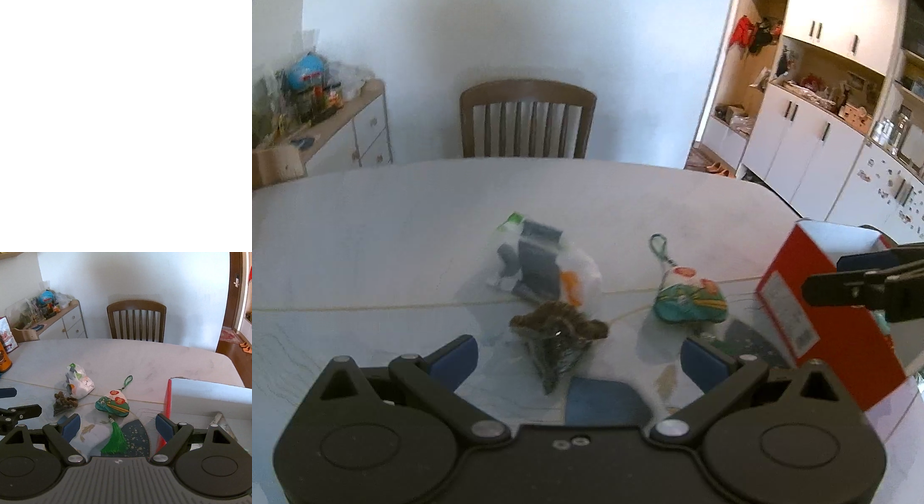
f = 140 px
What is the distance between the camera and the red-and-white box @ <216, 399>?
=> about 0.276 m
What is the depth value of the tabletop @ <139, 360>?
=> about 0.497 m
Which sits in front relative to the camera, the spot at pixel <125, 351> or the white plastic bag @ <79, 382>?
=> the white plastic bag @ <79, 382>
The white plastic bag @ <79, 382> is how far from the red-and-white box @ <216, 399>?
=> about 0.343 m
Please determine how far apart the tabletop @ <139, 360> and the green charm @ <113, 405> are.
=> about 0.223 m
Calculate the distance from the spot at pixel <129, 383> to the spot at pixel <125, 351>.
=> about 0.167 m
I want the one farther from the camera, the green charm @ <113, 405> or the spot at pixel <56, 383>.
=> the spot at pixel <56, 383>
